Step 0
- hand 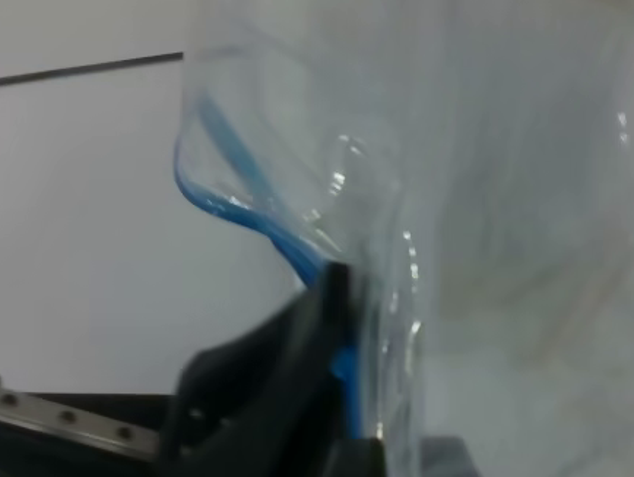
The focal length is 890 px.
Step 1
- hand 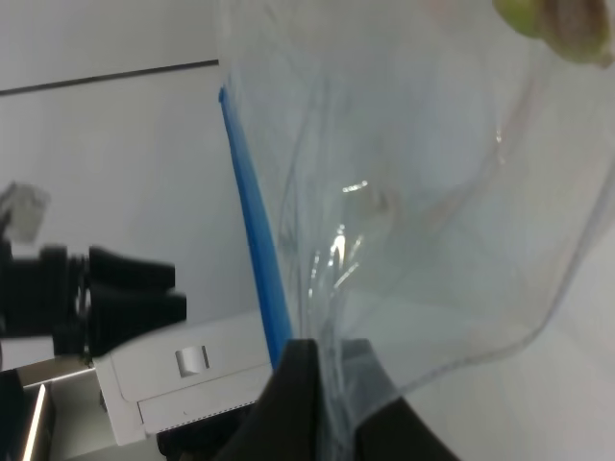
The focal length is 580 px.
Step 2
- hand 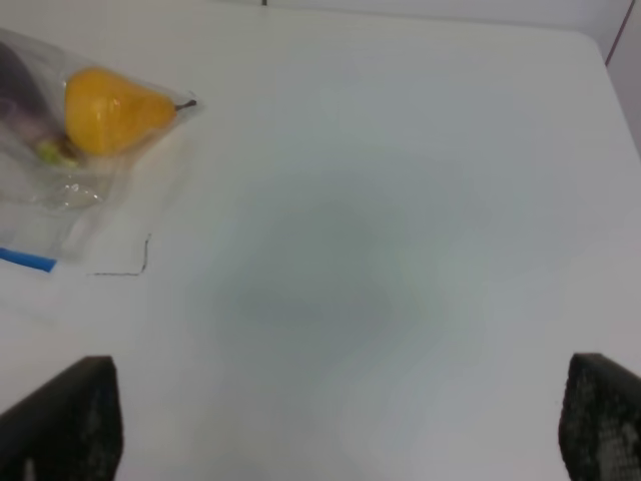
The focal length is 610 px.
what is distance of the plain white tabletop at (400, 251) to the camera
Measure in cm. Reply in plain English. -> About 48.9 cm.
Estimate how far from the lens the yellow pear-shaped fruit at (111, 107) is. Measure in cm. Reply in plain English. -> Depth: 50.6 cm.
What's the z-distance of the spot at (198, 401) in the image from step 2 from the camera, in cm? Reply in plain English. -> Looks like 40.0 cm.
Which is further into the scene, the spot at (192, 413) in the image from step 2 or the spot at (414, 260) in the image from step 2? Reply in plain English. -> I think the spot at (414, 260) in the image from step 2.
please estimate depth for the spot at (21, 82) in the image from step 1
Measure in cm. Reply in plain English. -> It's 45.8 cm away.
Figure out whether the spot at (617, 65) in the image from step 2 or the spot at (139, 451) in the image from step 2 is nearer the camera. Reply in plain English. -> The spot at (139, 451) in the image from step 2 sits closer.
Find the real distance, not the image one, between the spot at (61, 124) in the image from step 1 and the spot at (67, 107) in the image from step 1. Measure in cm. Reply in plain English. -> I get 1.6 cm.
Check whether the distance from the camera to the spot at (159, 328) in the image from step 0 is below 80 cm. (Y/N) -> Y.
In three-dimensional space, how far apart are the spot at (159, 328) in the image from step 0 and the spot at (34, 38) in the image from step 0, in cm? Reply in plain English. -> About 16.6 cm, straight-line.
